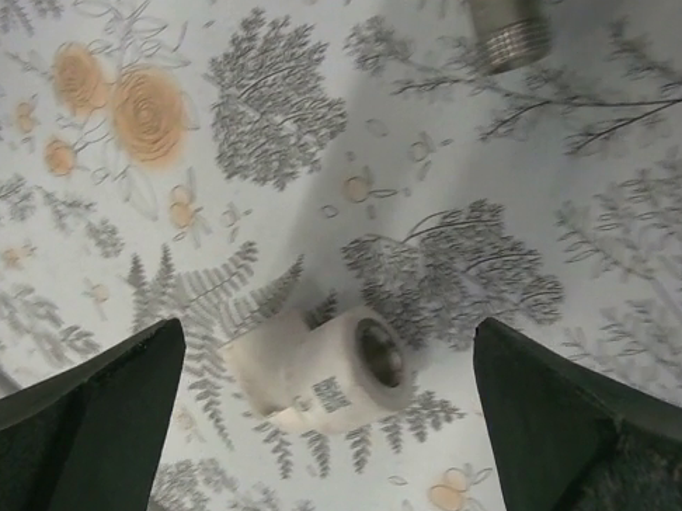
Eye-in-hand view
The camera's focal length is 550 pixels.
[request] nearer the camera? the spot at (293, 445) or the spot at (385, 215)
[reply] The spot at (385, 215).
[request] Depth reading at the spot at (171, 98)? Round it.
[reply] About 22 cm.
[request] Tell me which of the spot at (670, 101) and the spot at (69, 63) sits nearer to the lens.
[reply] The spot at (670, 101).
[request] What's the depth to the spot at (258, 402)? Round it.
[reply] About 20 cm.
